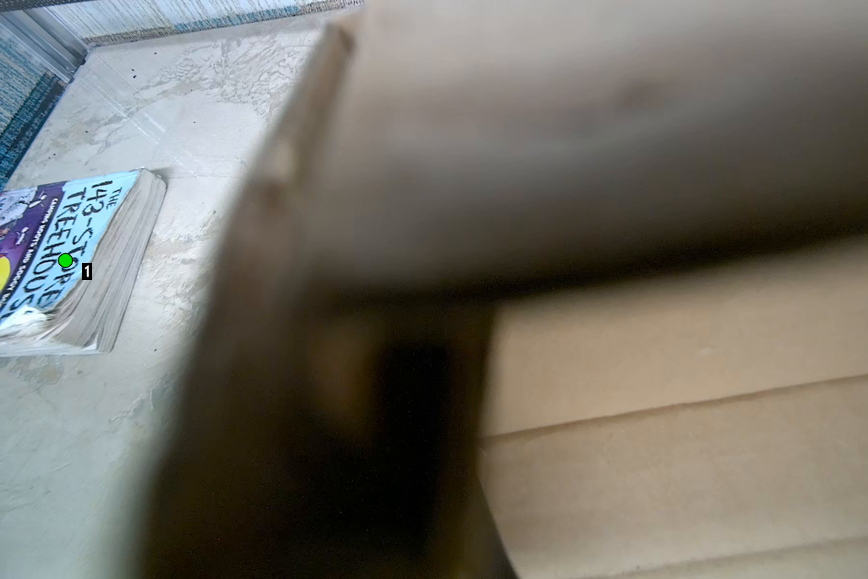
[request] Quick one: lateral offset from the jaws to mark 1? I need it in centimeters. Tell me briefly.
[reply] Something like 25 cm to the left.
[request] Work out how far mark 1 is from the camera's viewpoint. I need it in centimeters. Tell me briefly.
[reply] Maybe 21 cm.
